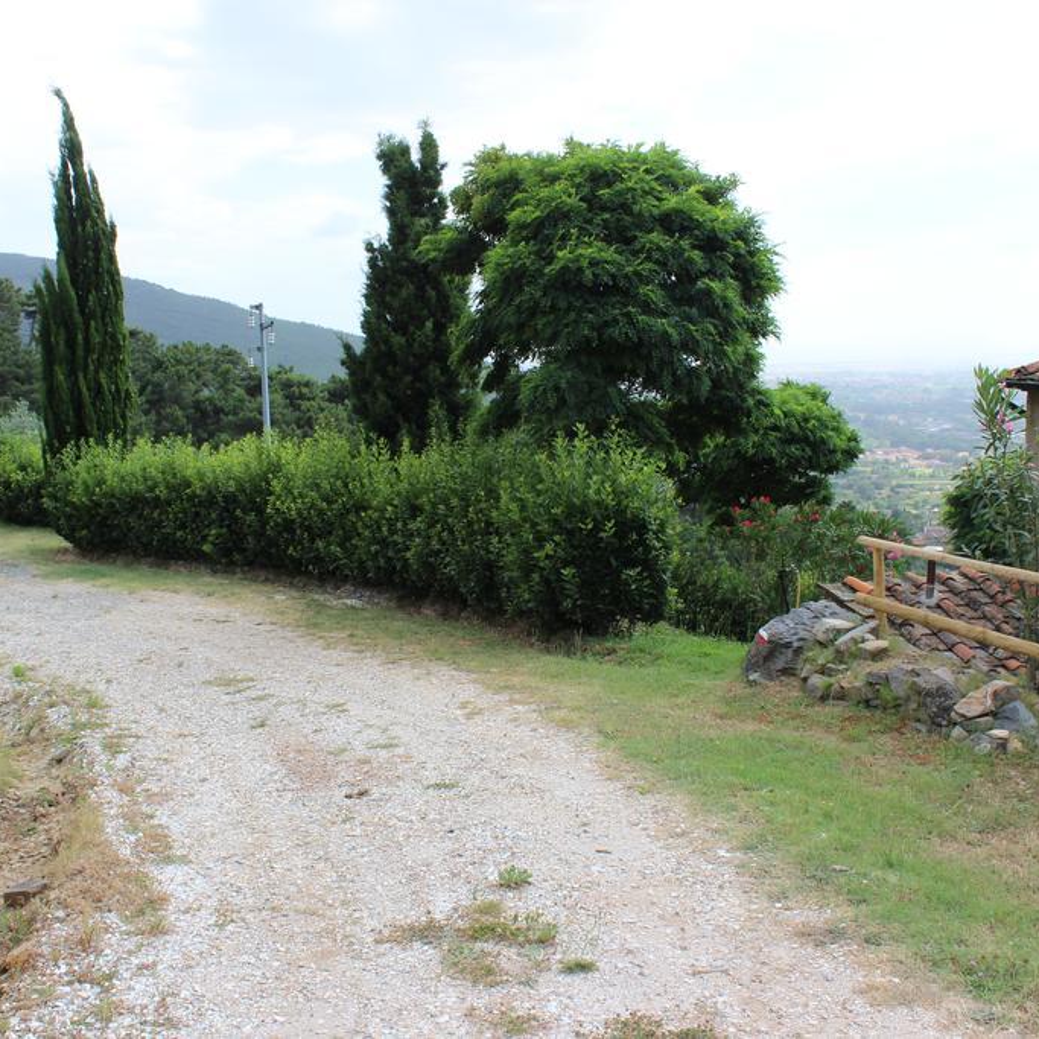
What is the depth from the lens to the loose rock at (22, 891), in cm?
508.2
